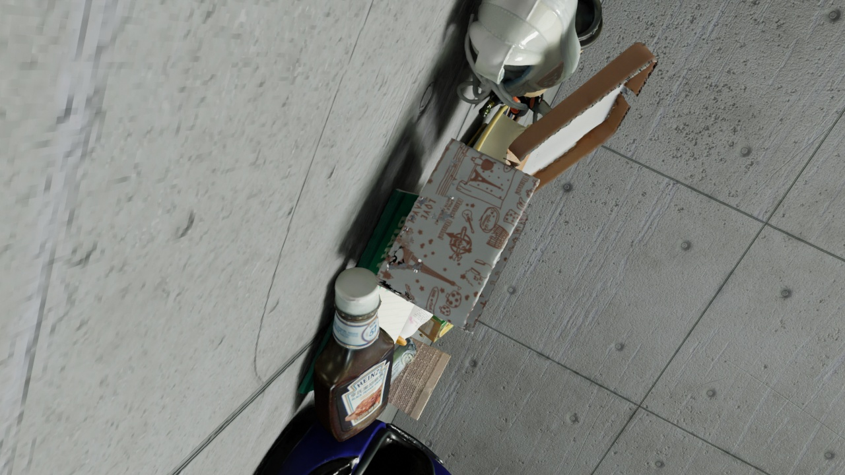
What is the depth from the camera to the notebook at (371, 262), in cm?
60.1
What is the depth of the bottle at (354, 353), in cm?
54.4
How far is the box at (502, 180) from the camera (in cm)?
52.5
